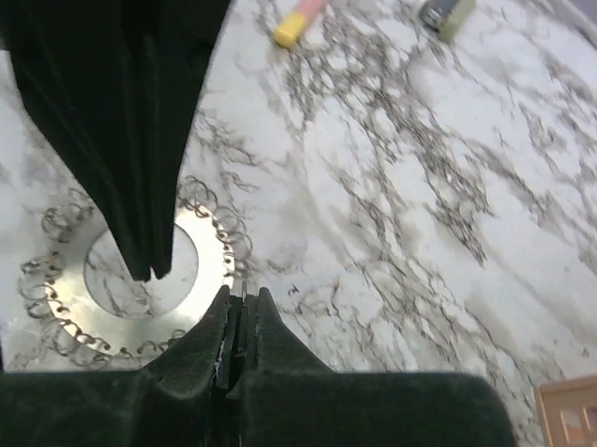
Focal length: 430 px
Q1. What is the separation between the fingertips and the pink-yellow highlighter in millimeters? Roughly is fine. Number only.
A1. 413

